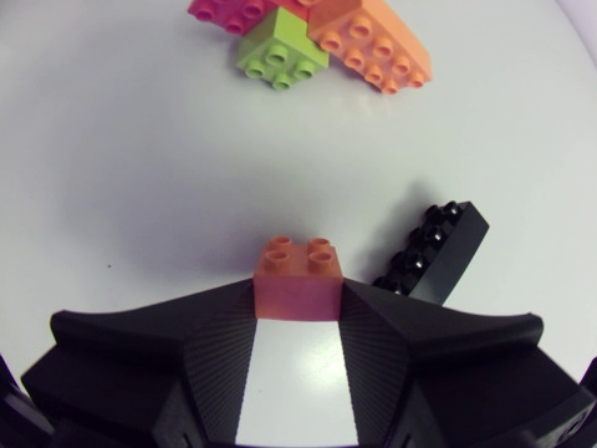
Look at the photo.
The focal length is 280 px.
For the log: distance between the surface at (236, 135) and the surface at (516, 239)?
19.4 cm
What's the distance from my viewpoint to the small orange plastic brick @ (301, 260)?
11.3 cm
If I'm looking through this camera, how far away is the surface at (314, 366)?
13.4 cm
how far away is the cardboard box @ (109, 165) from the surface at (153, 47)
no cardboard box in this image
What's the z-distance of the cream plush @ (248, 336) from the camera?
no cream plush in view
